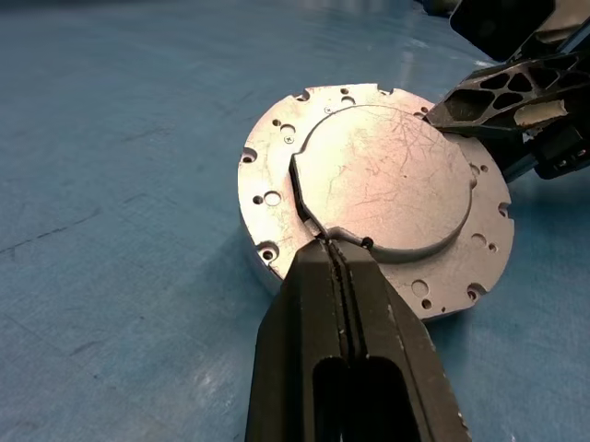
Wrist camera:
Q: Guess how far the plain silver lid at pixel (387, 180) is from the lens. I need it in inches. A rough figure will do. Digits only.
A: 5
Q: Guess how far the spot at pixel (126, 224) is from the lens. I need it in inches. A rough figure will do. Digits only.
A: 6
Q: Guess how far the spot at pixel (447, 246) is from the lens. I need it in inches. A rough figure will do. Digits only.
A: 5
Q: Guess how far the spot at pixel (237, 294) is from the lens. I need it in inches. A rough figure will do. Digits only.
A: 5
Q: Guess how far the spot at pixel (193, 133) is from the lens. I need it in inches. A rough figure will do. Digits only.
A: 9
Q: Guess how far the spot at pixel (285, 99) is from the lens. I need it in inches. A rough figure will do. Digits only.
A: 5
